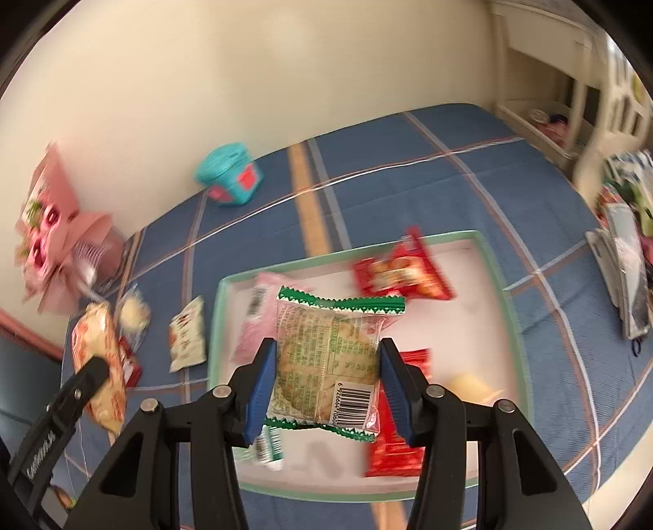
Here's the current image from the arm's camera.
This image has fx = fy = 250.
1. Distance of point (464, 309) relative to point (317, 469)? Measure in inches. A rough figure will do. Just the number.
8
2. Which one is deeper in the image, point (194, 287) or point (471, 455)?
point (194, 287)
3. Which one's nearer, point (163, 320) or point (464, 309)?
point (464, 309)
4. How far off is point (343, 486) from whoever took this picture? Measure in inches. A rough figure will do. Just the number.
7
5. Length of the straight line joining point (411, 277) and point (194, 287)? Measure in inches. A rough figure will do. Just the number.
12
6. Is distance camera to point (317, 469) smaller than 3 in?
No
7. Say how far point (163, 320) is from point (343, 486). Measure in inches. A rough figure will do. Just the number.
13
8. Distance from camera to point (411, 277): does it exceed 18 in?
No
